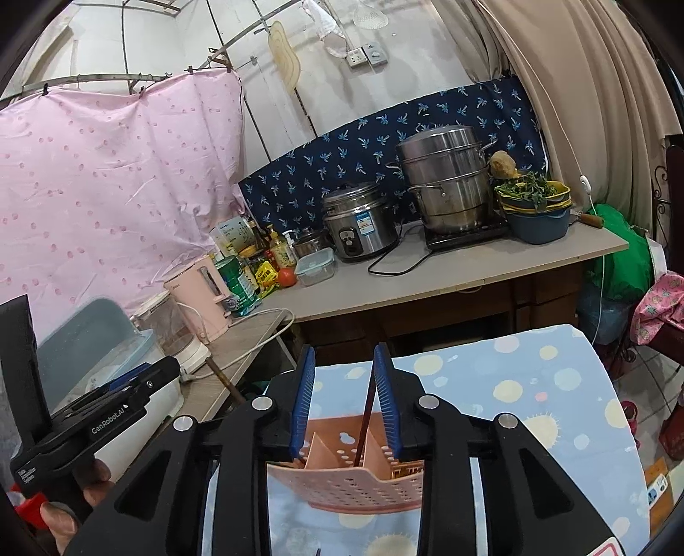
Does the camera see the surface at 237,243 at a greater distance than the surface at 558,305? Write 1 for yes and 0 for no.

1

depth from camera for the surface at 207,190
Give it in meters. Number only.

1.036

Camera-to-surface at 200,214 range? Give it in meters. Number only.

1.032

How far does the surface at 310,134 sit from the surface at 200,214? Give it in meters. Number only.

0.647

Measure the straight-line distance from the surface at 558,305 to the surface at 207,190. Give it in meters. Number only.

1.463

